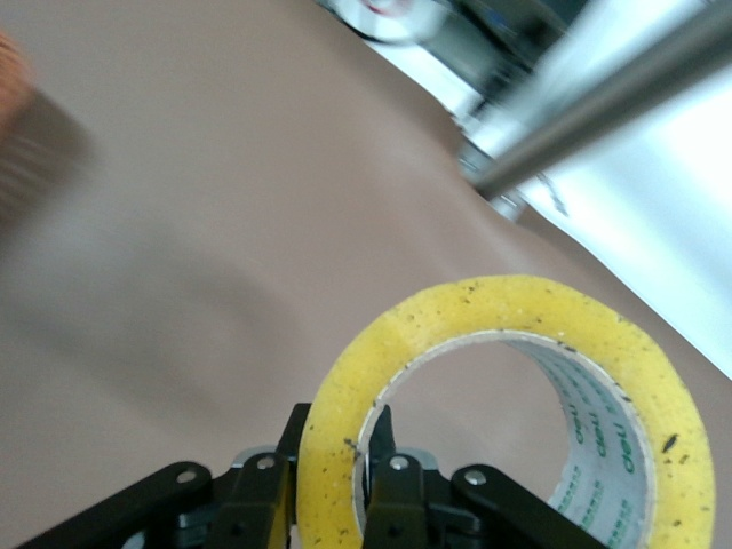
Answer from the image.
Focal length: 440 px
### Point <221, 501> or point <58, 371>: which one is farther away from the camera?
Point <58, 371>

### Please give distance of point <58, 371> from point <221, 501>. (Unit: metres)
Approximately 0.277 m

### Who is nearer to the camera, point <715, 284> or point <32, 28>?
Point <32, 28>

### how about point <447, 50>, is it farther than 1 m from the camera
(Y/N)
N

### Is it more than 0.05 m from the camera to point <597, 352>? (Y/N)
Y

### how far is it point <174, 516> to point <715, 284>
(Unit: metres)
Approximately 0.603 m

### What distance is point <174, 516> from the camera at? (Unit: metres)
Approximately 0.102 m

